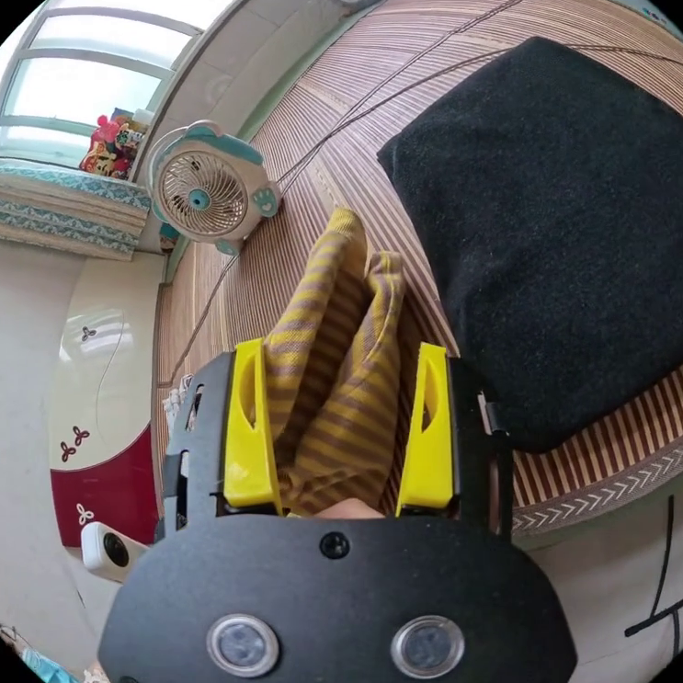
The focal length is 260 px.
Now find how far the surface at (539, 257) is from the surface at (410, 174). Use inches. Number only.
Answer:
7.8
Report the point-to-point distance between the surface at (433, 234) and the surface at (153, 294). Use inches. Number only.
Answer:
90.7
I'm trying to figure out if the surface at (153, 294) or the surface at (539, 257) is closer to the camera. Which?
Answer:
surface at (539, 257)
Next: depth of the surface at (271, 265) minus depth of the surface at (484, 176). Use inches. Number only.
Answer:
16.9
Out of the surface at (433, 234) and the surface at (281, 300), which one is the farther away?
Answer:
surface at (281, 300)
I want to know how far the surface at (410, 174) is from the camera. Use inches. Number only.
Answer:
11.8
